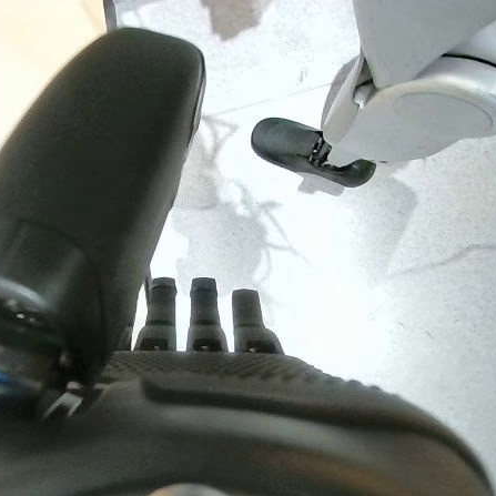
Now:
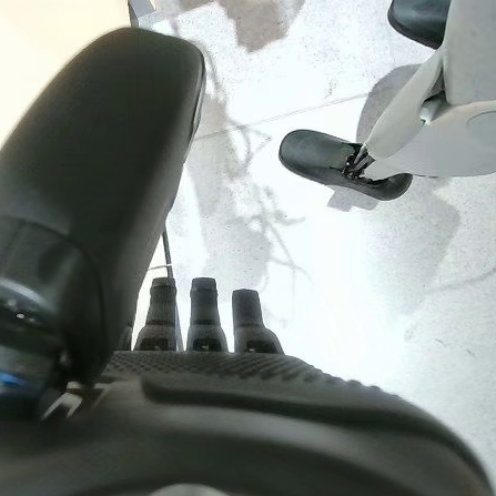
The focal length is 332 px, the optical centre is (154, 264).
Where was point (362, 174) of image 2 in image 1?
[326, 161]
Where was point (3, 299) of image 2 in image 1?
on the gripper
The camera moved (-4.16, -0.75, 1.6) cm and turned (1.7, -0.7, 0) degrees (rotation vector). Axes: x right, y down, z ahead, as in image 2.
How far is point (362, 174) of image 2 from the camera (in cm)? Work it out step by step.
In image 1: (326, 161)
Lens distortion: small
With the camera's turn undone = (326, 161) rotated by (-1.7, 0.7, 0) degrees = (330, 171)
Disparity in x = 330 - 362 = -32 px
Pixels from centre = 330 - 154 = 176 px
Depth = (focal length · move right - pixels from centre · move ahead) / disparity = (332 · (-4.16) - 176 · 1.6) / (-32) = (-1381.12 - 281.6) / (-32) = -1662.72 / (-32) = 52.0 cm
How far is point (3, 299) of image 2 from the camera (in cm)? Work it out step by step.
In image 1: it moves with the camera, so can't triangulate
Estimated depth ≈ 4.8 cm
